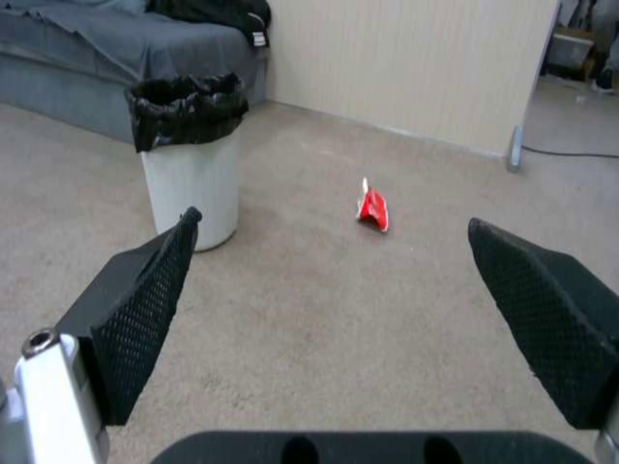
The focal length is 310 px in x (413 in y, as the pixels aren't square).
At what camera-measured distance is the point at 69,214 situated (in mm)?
791

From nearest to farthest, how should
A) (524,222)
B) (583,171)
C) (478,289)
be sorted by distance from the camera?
(478,289), (524,222), (583,171)

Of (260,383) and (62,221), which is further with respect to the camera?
(62,221)

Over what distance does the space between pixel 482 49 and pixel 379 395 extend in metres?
1.238

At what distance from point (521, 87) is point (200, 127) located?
1.287m

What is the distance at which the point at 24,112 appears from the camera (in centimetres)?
130.3

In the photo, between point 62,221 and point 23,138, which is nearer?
point 62,221

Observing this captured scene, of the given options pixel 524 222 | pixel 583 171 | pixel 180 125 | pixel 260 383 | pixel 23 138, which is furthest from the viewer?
pixel 583 171

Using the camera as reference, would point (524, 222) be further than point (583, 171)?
No

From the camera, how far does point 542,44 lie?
3.929 feet

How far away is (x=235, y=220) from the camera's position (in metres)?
0.766

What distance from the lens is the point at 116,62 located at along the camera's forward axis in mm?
1003

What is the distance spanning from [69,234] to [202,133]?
41.0 centimetres

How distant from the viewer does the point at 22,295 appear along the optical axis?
22.85 inches

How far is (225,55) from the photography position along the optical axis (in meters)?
1.246

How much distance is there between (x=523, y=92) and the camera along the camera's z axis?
126.5cm

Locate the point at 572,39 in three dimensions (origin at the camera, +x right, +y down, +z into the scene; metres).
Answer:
(2.691, -1.519, 3.221)

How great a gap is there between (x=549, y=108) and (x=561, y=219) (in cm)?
164.3

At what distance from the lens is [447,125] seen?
1413 millimetres

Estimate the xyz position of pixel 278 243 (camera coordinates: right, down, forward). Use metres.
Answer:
(-0.080, 0.016, 0.770)

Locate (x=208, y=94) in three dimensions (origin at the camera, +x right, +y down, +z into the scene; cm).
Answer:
(-24.8, -25.4, 75.7)

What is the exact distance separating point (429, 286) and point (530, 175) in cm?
86.2

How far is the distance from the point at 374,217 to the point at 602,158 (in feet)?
4.514
